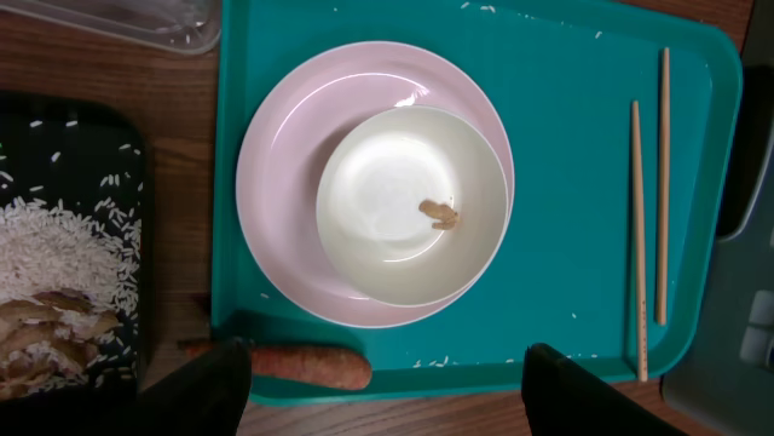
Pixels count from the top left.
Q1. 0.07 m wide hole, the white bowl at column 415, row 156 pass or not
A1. nope

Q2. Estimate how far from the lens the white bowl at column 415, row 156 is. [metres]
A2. 0.272

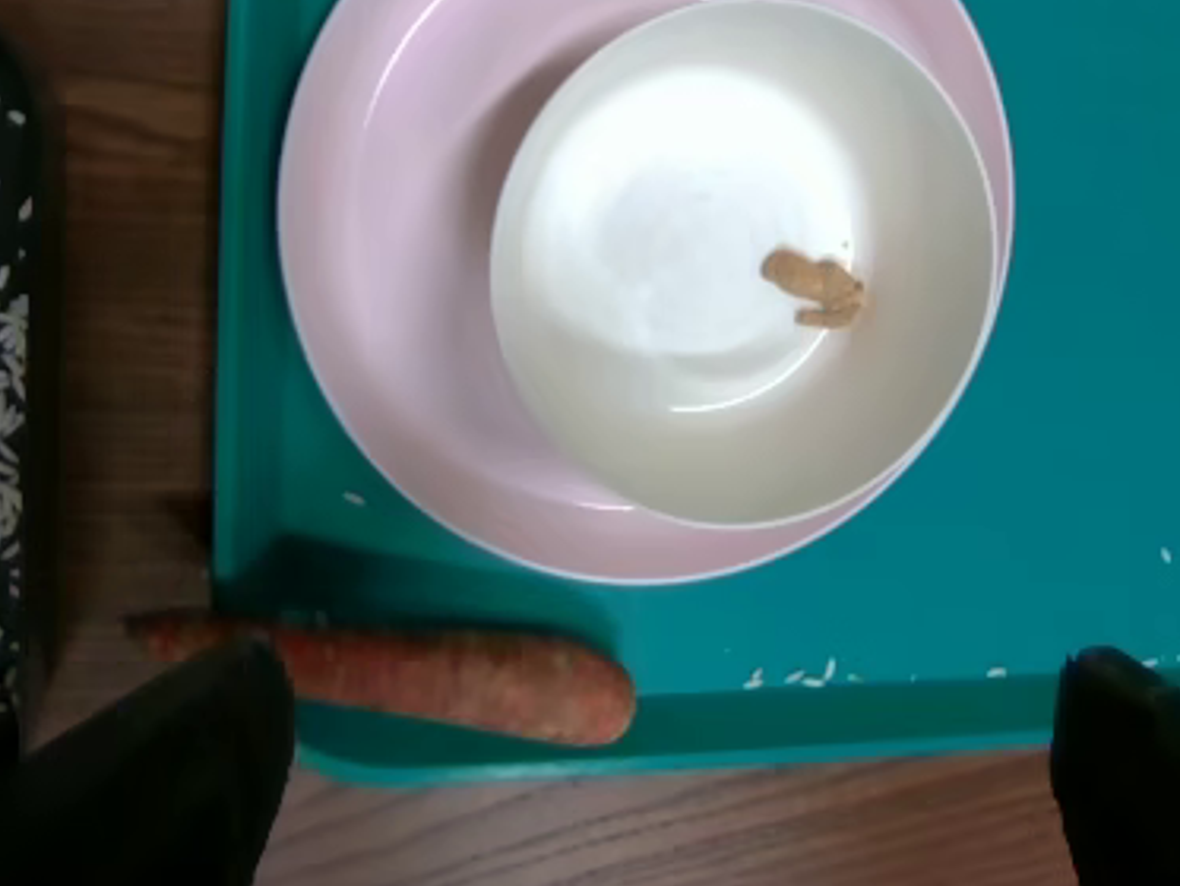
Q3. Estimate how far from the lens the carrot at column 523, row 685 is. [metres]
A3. 0.258

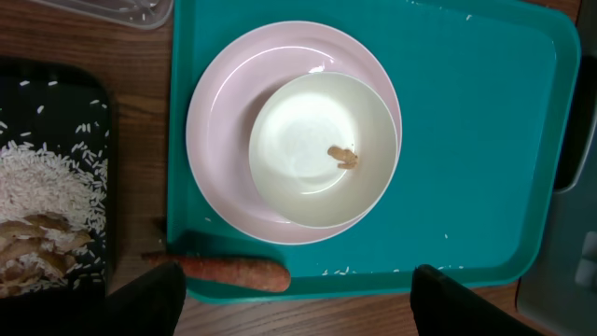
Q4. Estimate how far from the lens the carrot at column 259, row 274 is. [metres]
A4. 0.258

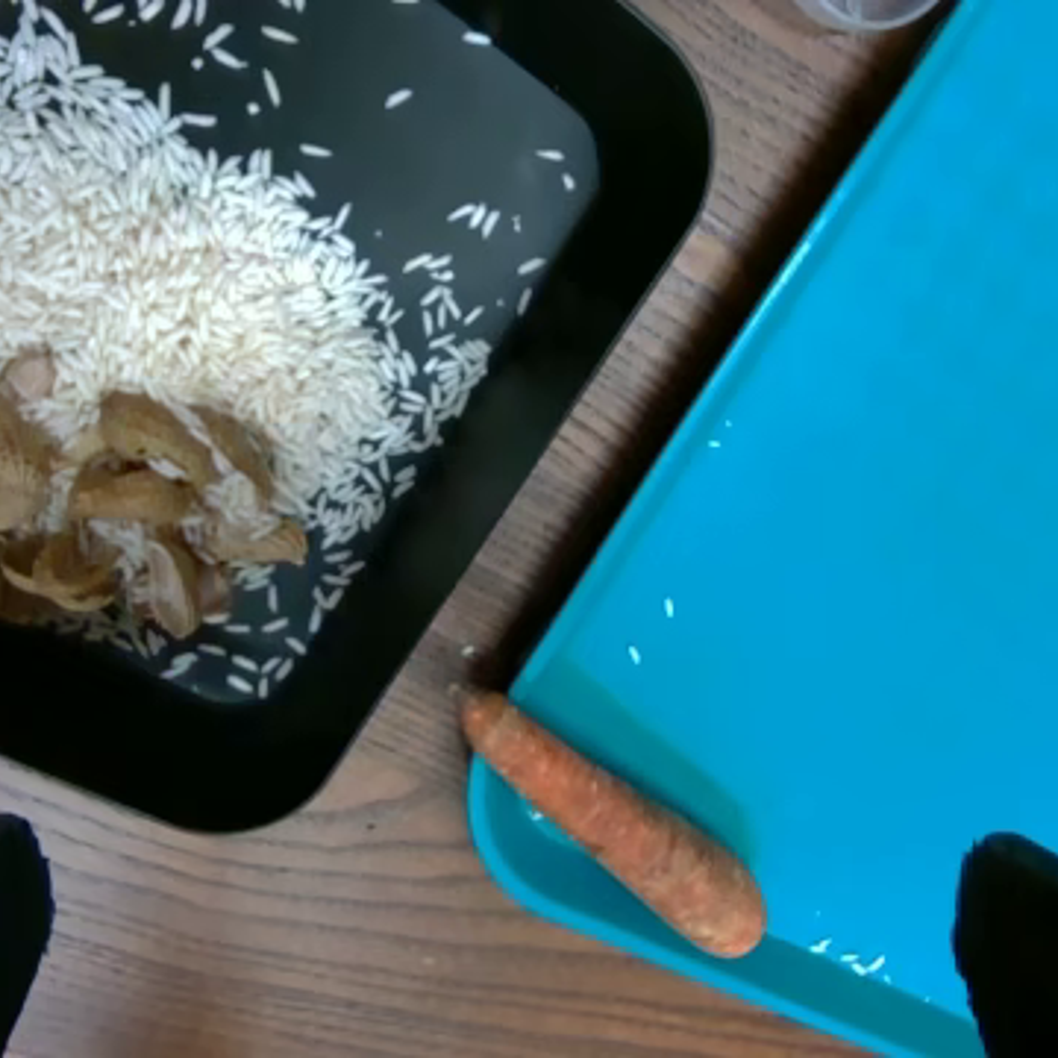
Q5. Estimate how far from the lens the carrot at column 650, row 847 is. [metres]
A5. 0.243

